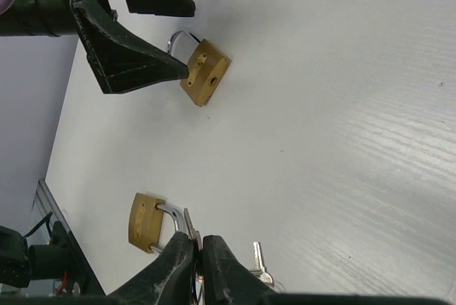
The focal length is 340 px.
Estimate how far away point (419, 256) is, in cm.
19.7
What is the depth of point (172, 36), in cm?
41.5
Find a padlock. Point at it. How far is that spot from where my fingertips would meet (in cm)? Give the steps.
Where the fingertips would meet: at (198, 239), depth ≈ 14.9 cm
Padlock: at (148, 208), depth ≈ 40.0 cm
Forward = object depth − fingertip depth = 40.0 − 14.9 = 25.1 cm
Right of the fingertips ≈ -6.4 cm
Down from the fingertips ≈ -0.5 cm
Straight-line distance = √(forward² + right² + down²) = √(25.1² + (-6.4)² + (-0.5)²) = 25.9 cm
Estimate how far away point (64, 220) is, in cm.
65.6
